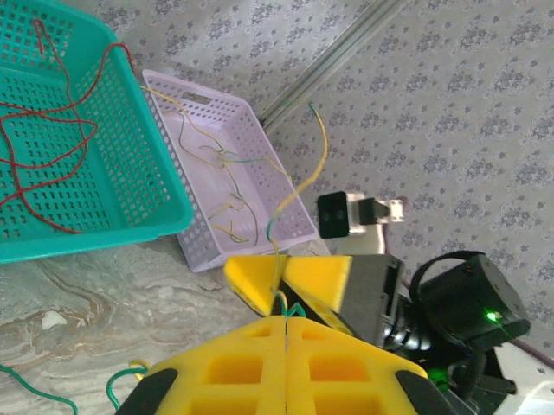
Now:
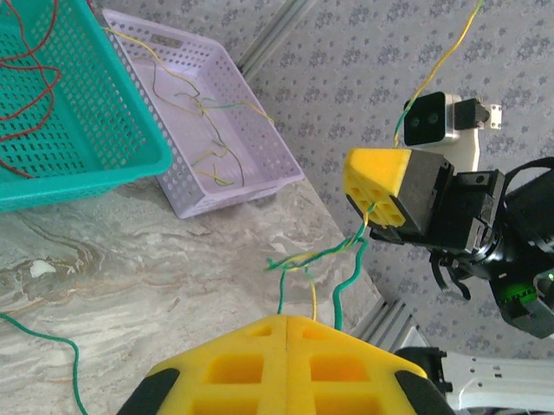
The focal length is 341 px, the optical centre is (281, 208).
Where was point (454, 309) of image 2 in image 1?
hidden
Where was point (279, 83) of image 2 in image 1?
[298, 138]
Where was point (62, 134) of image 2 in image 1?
[90, 183]
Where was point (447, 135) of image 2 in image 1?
moved
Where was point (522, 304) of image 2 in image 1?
moved
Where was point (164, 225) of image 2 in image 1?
[176, 278]
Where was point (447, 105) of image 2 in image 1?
moved
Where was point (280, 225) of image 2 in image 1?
hidden
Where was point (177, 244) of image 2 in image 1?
[187, 298]
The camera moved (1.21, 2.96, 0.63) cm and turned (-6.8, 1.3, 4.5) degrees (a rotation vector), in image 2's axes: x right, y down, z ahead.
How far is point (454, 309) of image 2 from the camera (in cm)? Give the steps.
Same point in image 1: hidden, so can't triangulate
Depth by eye ≈ 75.7 cm
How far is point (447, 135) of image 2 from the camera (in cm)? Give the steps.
Same point in image 1: it moved, so can't triangulate
Depth by eye ≈ 26.9 cm
